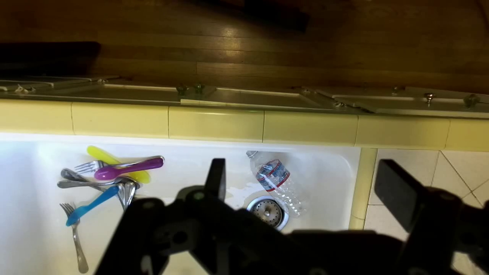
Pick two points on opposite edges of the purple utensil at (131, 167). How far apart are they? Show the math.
Physical span ~ 16.4 cm
Edge pixels: (94, 175), (163, 162)
Apparent span = sqrt((163 - 94)**2 + (175 - 162)**2) = 70 px
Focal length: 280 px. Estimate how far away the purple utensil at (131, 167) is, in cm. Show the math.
Depth = focal length * physical span / apparent span = 280 * 16.4 / 70 = 65.6 cm
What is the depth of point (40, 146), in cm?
64.6
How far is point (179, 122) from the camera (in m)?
0.455
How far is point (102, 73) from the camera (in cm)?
134.8
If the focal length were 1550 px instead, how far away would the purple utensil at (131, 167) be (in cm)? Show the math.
Depth = focal length * physical span / apparent span = 1550 * 16.4 / 70 = 363.1 cm
